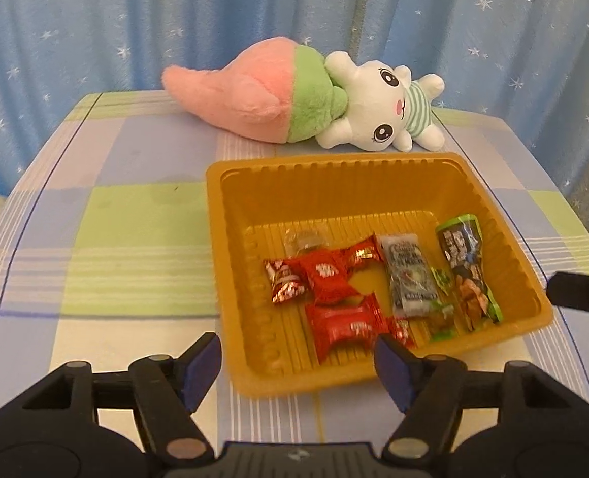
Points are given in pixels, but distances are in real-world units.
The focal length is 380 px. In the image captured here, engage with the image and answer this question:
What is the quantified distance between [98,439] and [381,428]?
0.26m

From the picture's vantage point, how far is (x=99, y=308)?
1.009ft

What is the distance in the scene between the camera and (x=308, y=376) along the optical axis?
0.23 meters

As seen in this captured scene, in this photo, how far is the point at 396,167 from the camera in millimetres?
377

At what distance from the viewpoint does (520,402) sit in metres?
0.07

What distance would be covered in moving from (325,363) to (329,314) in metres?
0.04

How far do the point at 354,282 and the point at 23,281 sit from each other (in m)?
0.33

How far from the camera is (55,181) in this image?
16.25 inches

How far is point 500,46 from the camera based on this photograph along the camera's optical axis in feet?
1.93

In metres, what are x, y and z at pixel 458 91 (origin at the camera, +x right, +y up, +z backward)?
(0.327, 0.297, -0.668)

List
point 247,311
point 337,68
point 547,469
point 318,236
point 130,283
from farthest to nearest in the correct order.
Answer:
1. point 337,68
2. point 318,236
3. point 130,283
4. point 247,311
5. point 547,469

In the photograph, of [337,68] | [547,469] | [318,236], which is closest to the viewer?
[547,469]

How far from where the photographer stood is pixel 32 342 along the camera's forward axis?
27.3 centimetres

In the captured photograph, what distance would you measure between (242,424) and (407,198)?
0.941ft

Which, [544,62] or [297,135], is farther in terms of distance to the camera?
[544,62]

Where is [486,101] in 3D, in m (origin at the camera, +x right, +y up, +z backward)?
(0.394, 0.286, -0.676)

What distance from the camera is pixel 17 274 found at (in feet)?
1.03

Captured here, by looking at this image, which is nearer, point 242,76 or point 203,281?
point 203,281

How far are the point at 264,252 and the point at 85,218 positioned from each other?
0.681 feet

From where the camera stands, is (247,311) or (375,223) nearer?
(247,311)

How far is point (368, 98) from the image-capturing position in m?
0.45

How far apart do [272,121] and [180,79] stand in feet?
0.55

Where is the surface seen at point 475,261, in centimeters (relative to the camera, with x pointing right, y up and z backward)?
(17.0, -2.0, -32.8)
